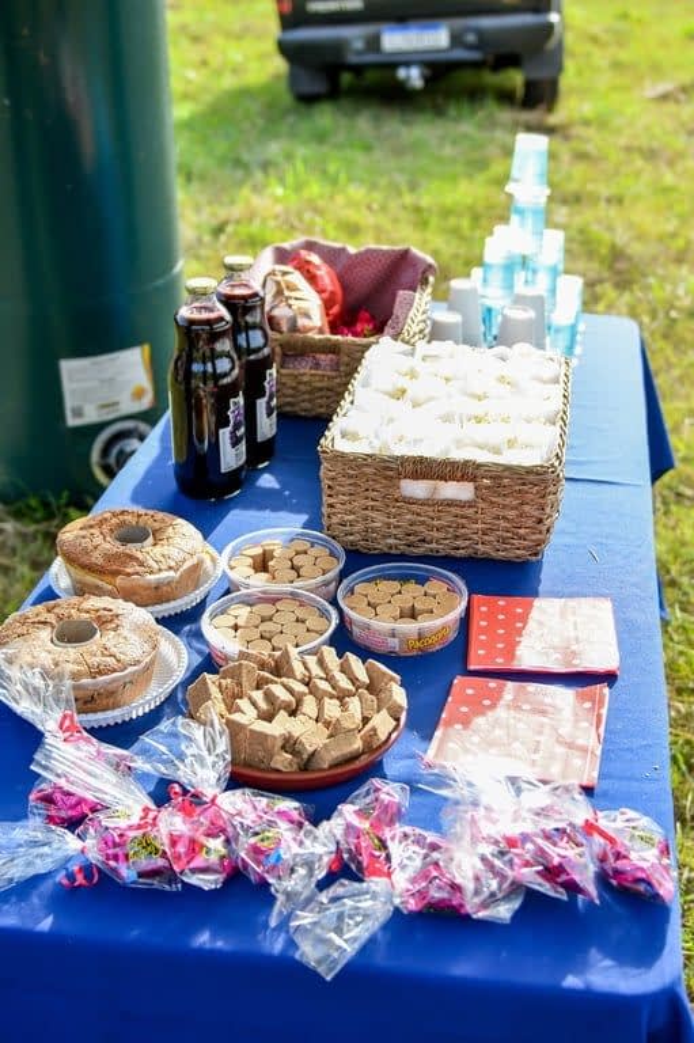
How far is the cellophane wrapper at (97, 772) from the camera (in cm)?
150.8
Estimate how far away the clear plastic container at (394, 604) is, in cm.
180.6
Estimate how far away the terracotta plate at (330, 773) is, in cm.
150.7
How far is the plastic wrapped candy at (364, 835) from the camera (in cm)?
142.7
